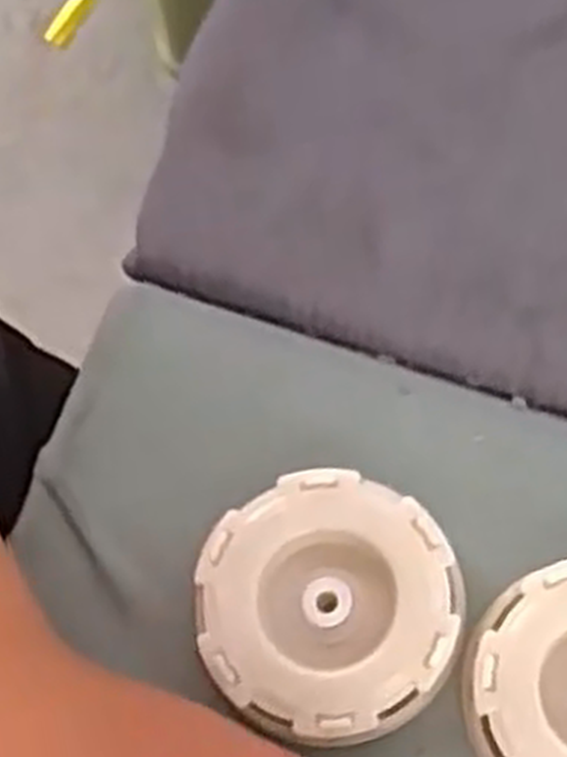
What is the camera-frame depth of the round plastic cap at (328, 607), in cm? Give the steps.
Edge pixels: (328, 467), (328, 748)
Physical size across the view: about 6.6 cm
Apparent size = 748 - 467 = 281 px
Focal length: about 1200 px
Depth = focal length * physical size / apparent size = 1200 * 6.6 / 281 = 28.2 cm
